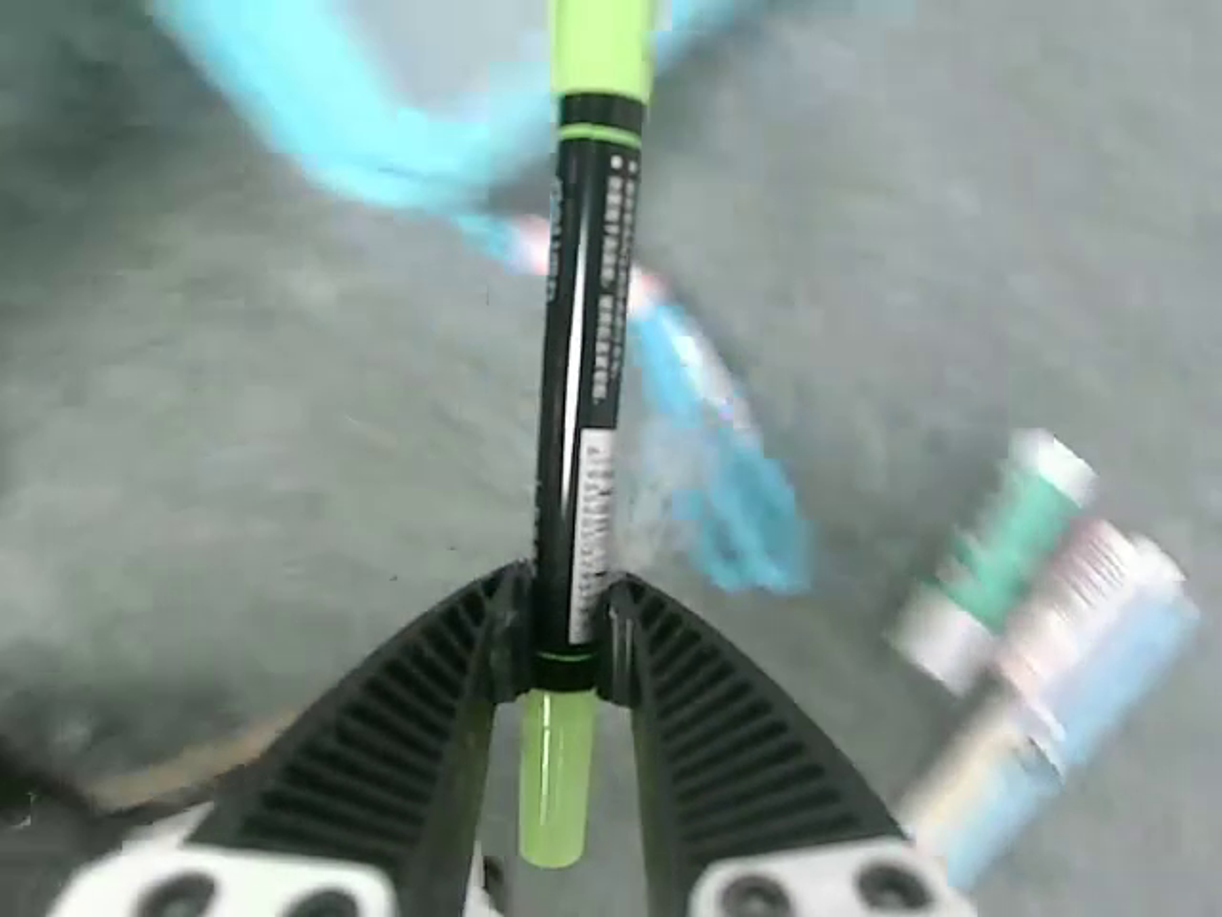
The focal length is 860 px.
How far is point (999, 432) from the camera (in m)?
0.277
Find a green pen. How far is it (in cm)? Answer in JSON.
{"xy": [600, 37], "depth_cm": 10.9}
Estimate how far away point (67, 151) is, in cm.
22.1
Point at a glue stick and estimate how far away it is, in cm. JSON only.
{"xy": [951, 621], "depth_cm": 26.1}
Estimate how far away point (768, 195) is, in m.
0.259
